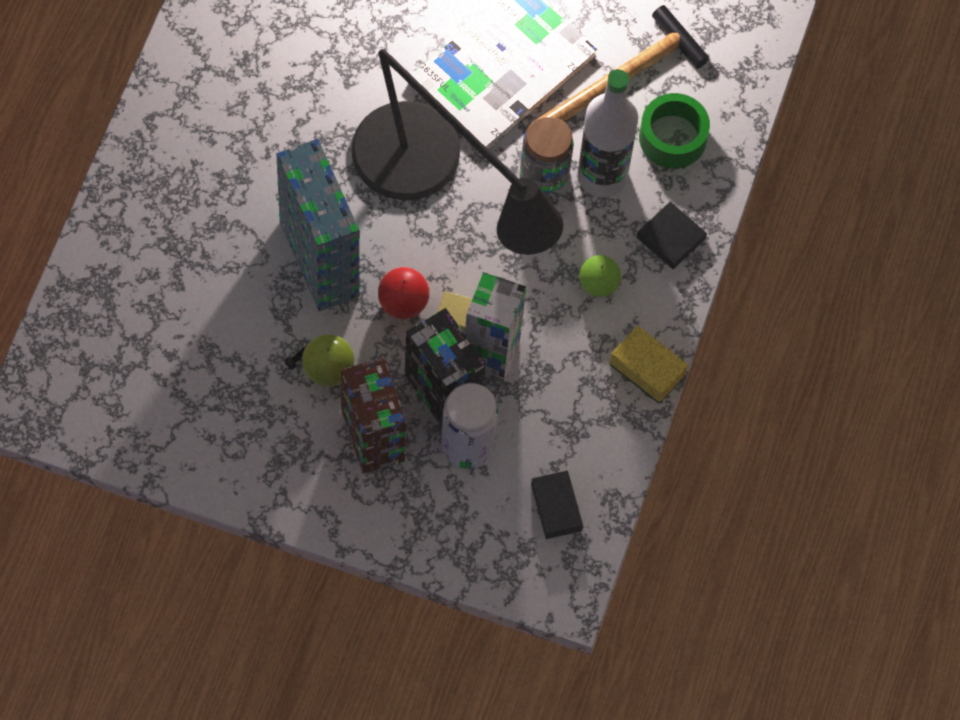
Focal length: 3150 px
Input: need distance the hammer at (640,62) to the jar at (547,153)
(in meters)
Output: 0.3 m.
Input: Depth reading at the box at (496,323) (meters)?
Output: 4.4 m.
Input: How far is the point at (686,478) from me, looking through this camera (meters)?
Output: 5.4 m.
Input: i need the depth for the jar at (547,153)
(in meters)
Output: 4.6 m.
Input: How far back from the lens is the point at (787,107) (meters)?
Output: 5.7 m.
Input: How much distance separates the camera from the point at (489,158) (meters)?
Output: 4.4 m.
Input: Report the point-to-point distance between the point at (434,344) and the point at (311,4). (in meters)
Output: 0.7 m.
Input: Estimate the distance that separates the block at (556,504) and the box at (496,323). (in meters)
Output: 0.3 m.
